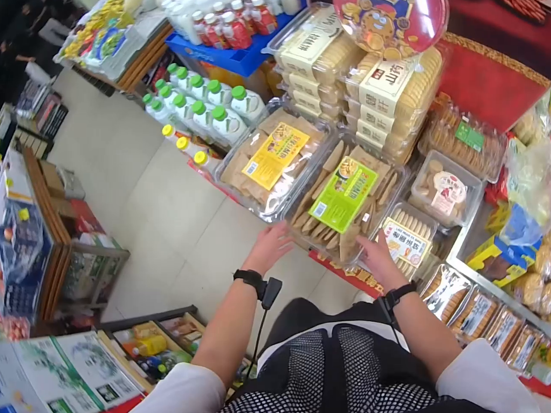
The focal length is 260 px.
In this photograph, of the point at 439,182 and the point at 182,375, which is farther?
the point at 439,182

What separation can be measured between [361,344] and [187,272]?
1457 millimetres

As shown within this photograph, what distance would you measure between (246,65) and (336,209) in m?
0.487

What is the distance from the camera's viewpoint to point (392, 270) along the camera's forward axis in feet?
1.701

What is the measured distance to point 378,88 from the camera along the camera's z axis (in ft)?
1.537

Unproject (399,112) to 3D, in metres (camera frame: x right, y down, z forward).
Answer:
(0.257, -0.197, 0.483)

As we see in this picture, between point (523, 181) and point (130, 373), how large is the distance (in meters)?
1.397

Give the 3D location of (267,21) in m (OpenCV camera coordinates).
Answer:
(-0.033, -0.543, 0.640)

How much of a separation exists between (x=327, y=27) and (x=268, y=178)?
1.436ft

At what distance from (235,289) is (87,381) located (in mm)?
725

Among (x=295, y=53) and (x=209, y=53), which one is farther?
(x=209, y=53)

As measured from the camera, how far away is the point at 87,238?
1598 millimetres

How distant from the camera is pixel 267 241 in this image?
0.603 m

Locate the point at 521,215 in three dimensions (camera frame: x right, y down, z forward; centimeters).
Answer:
(67.1, 3.0, 48.8)

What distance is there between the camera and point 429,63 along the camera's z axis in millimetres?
465

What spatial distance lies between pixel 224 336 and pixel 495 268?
29.11 inches

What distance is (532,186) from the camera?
1.371 feet

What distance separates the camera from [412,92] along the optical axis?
0.460 meters

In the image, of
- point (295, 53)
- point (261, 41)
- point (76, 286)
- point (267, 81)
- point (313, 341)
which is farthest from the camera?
point (76, 286)

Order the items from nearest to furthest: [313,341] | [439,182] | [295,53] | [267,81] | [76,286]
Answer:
[313,341], [295,53], [439,182], [267,81], [76,286]

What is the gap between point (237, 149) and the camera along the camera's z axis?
0.796 m

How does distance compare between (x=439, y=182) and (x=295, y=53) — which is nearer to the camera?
(x=295, y=53)

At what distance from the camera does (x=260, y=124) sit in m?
0.795
